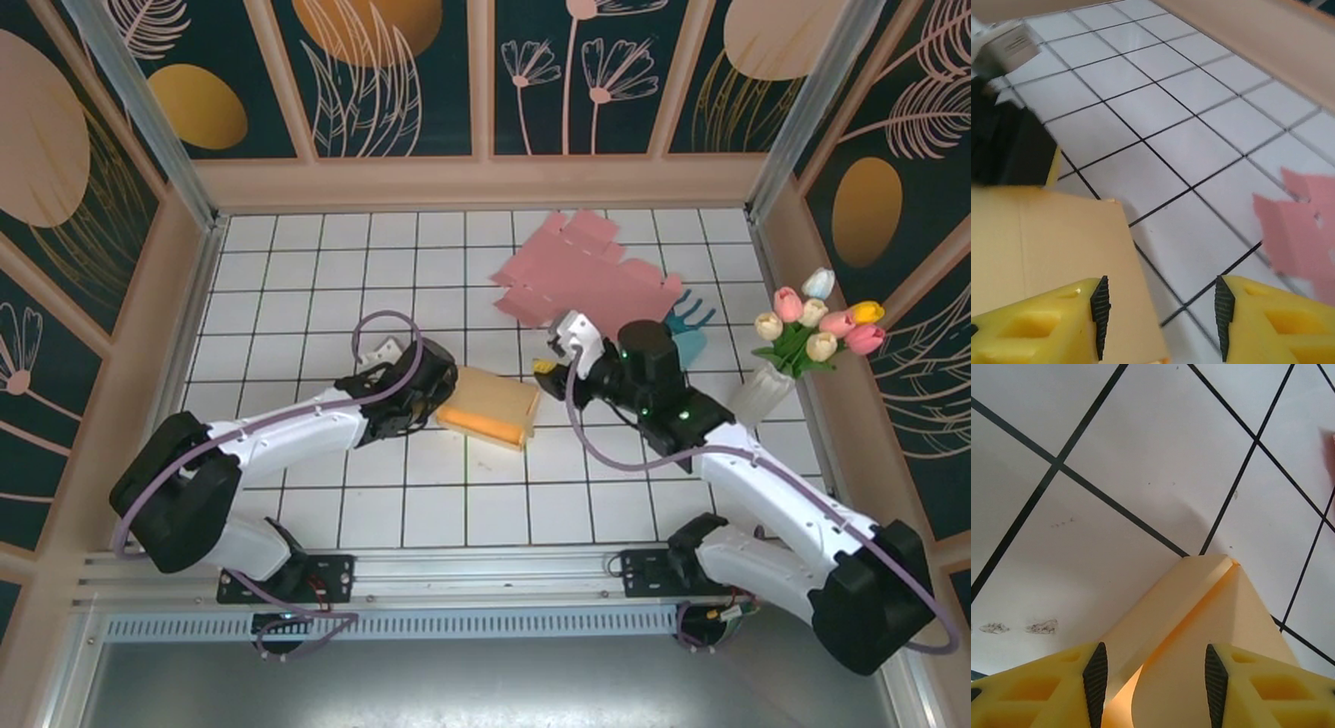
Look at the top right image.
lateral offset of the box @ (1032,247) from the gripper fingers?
0.089 m left

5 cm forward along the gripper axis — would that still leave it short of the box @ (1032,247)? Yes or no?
yes

